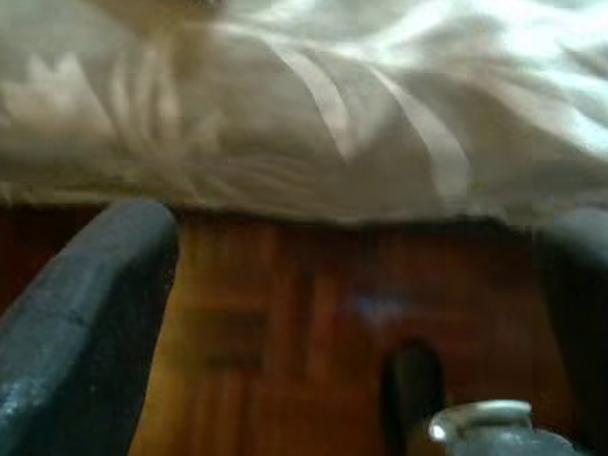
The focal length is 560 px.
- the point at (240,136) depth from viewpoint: 26.7 cm
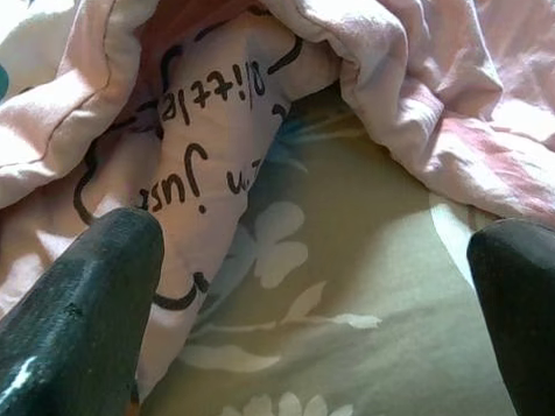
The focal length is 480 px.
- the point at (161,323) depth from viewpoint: 17.6 cm
